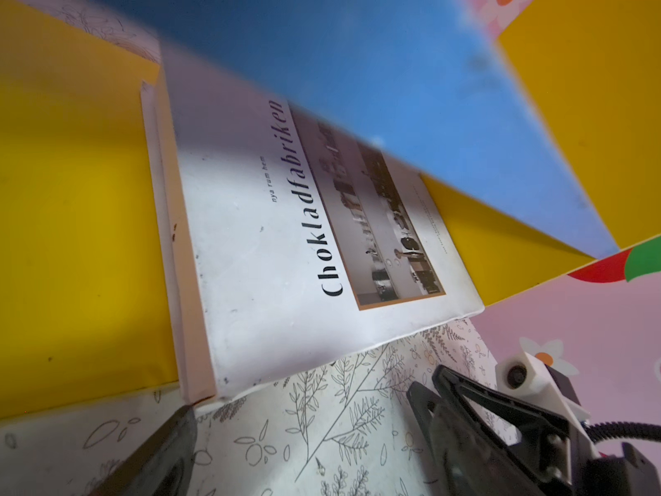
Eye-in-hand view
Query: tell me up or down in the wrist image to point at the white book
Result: up
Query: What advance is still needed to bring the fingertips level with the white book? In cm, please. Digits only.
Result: 6
